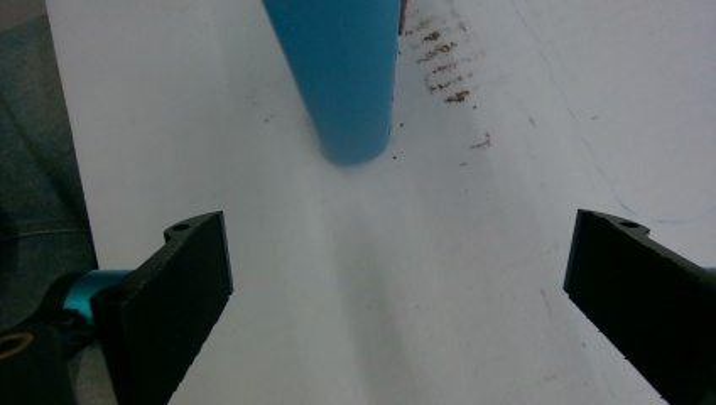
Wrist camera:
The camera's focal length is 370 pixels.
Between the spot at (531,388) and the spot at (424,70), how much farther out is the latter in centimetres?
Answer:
Around 3.9 cm deeper.
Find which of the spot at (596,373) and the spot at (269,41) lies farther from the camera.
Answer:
The spot at (269,41), I'd say.
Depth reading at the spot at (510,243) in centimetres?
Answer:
Approximately 20.9 cm.
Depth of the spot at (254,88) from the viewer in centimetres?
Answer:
The depth is 23.4 cm.
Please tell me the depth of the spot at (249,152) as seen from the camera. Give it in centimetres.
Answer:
Around 22.5 cm.
